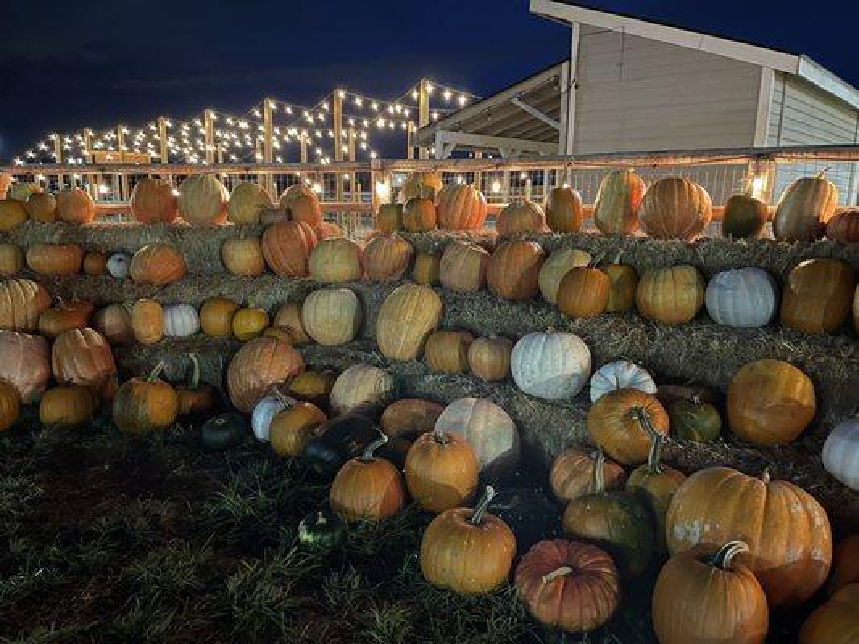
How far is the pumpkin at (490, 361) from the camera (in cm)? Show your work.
Edge pixels: (490, 335), (490, 382)
True size ≈ 28.1 cm
Size in the image = 382 − 335 = 47 px
Focal length ≈ 580 px
Depth = focal length × true size / size in the image = 580 × 28.1 / 47 = 346.8 cm
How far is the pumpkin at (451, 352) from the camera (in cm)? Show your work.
Edge pixels: (424, 352), (468, 352)
True size ≈ 28.0 cm
Size in the image = 468 − 424 = 44 px
Depth = focal length × true size / size in the image = 580 × 28.0 / 44 = 369.1 cm
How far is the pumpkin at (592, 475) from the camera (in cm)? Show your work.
Edge pixels: (548, 474), (626, 474)
True size ≈ 36.4 cm
Size in the image = 626 − 548 = 78 px
Depth = focal length × true size / size in the image = 580 × 36.4 / 78 = 270.7 cm
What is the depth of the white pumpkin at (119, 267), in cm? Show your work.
Edge pixels: (118, 253), (118, 278)
True size ≈ 23.2 cm
Size in the image = 278 − 253 = 25 px
Depth = focal length × true size / size in the image = 580 × 23.2 / 25 = 538.2 cm
